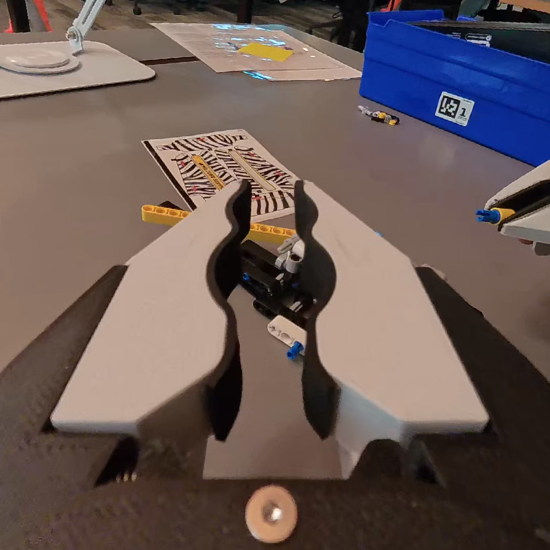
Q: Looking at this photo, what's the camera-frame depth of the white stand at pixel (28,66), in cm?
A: 44.6 cm.
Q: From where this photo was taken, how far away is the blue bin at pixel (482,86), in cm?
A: 44.5 cm.
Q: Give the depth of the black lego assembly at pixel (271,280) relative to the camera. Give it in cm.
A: 24.3 cm.
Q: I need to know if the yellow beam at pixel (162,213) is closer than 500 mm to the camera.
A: Yes.
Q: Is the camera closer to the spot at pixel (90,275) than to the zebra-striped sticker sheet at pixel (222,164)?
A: Yes.
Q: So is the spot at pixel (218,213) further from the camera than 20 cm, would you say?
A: No.
